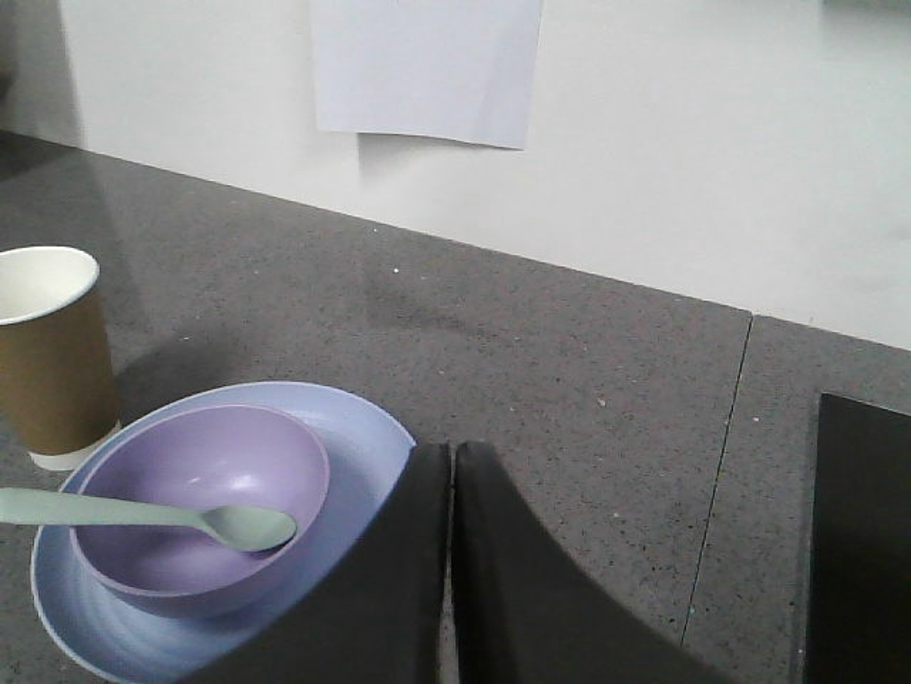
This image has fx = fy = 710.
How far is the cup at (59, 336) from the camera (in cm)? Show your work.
Real size ≈ 14.3 cm
Endpoints: (59, 247), (59, 469)
Apparent size = 469 - 247 = 222 px
Depth = focal length * real size / apparent size = 710 * 14.3 / 222 = 45.7 cm
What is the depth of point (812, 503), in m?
0.459
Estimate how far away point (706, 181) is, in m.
0.605
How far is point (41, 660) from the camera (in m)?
0.360
